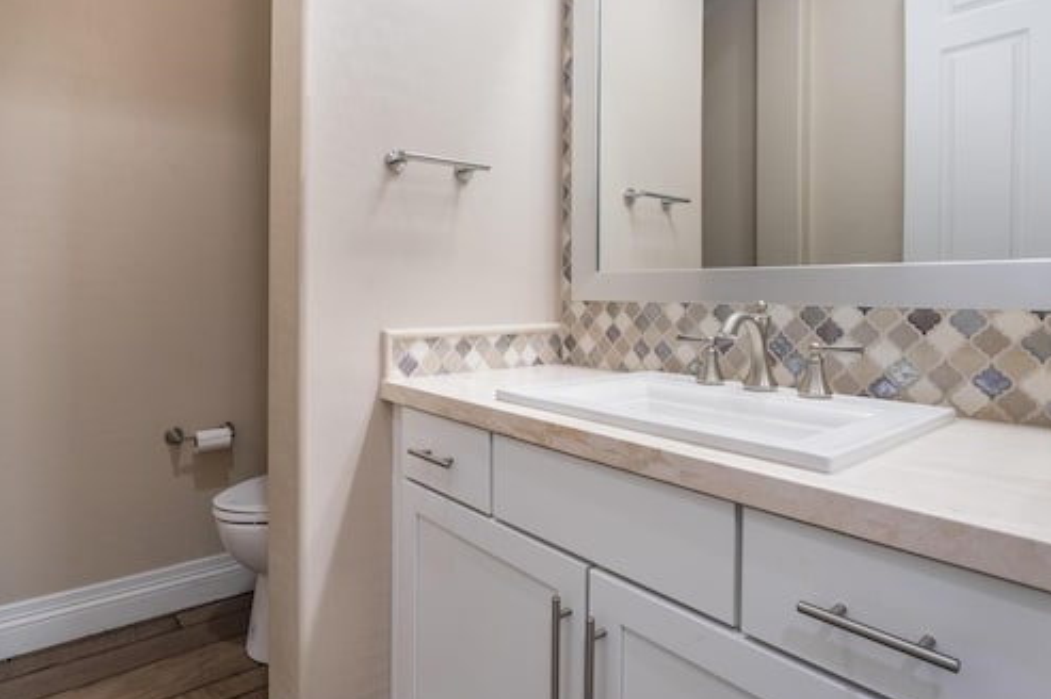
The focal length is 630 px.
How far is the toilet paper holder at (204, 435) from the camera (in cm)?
203.1
